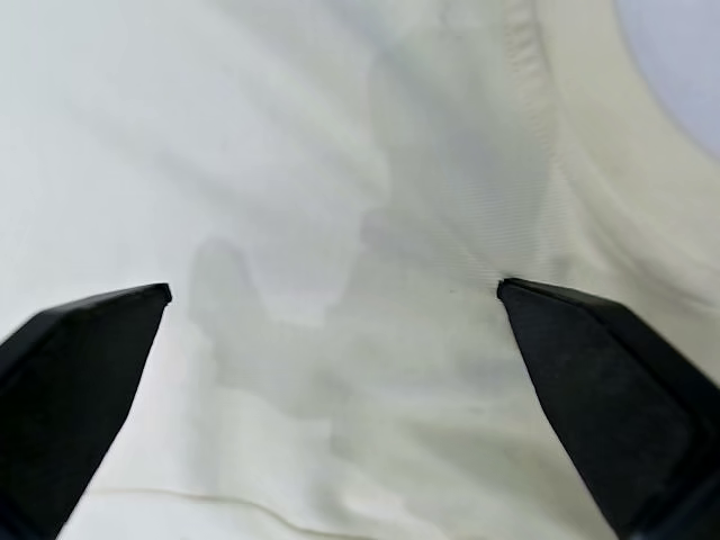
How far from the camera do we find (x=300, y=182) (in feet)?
0.362

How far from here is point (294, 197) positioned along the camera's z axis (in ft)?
0.365

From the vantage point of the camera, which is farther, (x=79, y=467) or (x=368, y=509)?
(x=368, y=509)

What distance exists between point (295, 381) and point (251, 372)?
0.017m

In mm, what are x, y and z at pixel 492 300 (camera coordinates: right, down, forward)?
(40, 5, 104)

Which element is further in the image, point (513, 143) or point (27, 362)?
point (513, 143)

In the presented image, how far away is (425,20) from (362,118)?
0.030m

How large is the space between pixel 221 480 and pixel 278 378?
4.5 centimetres

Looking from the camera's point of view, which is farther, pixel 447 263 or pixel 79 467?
pixel 447 263

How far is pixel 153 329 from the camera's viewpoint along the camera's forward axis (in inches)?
3.75

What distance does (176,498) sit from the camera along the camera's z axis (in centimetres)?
12.7

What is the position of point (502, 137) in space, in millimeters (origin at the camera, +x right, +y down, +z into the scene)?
(41, -42, 98)

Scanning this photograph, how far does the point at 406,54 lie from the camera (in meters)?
0.097

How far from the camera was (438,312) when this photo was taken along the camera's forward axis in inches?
4.22

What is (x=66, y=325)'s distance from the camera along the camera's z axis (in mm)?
64

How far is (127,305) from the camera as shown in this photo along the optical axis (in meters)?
0.084

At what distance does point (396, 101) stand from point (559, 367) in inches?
3.26

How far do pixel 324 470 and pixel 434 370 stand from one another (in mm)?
54

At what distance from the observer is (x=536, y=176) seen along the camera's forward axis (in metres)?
0.097

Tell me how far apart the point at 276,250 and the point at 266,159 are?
3.0 cm

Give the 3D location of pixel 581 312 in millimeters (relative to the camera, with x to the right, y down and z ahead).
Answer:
(43, 5, 66)
